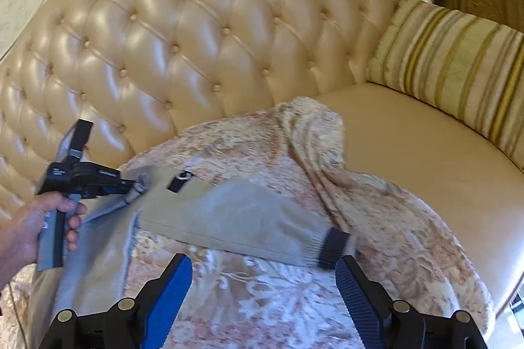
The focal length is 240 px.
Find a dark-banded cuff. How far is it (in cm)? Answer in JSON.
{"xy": [332, 241], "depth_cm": 25.9}
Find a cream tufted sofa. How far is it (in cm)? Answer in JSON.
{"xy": [190, 45], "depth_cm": 48.1}
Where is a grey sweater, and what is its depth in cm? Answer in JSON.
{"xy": [236, 213], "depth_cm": 29.6}
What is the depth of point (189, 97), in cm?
56.1
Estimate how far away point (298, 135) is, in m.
0.429
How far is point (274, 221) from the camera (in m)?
0.288
